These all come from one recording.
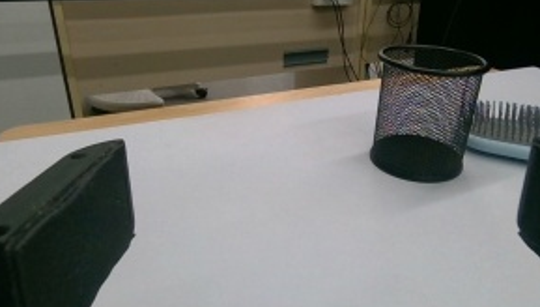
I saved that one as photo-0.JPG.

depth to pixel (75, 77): 1.368 meters.
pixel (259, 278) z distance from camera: 0.243 meters.
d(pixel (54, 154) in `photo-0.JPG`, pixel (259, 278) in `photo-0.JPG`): 0.245 meters.
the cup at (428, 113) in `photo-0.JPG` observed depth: 0.314 meters.
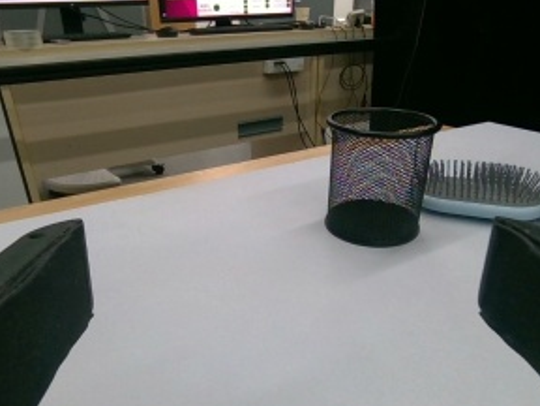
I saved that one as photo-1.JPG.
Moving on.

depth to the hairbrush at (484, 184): 0.419 meters.
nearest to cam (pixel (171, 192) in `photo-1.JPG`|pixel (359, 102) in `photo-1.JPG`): Pixel (171, 192) in `photo-1.JPG`.
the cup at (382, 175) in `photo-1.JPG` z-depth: 0.322 meters.
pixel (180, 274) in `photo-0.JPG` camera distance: 0.245 meters.
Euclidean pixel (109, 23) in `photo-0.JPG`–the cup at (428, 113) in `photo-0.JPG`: 1.274 meters.
